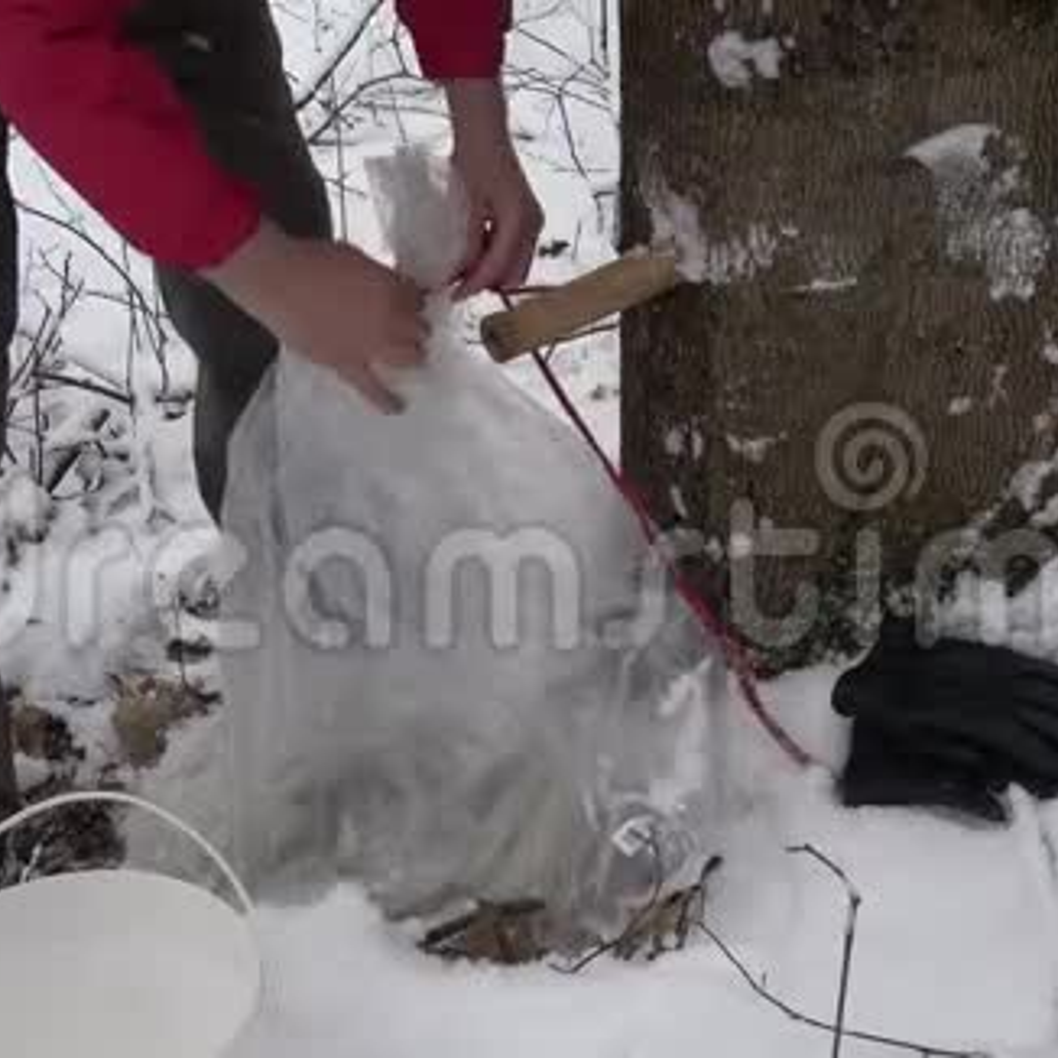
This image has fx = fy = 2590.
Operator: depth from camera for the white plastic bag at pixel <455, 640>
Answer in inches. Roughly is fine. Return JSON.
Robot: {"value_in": 88}
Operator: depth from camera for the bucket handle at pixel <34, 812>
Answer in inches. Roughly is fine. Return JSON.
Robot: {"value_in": 82}
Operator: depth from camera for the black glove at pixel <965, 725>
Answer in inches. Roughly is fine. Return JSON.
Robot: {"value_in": 88}
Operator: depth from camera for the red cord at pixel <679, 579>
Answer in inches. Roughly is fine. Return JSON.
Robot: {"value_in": 89}
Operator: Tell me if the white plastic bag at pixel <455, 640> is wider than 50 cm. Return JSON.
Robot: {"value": false}
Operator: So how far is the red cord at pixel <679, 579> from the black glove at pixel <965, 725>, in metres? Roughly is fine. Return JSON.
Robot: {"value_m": 0.28}
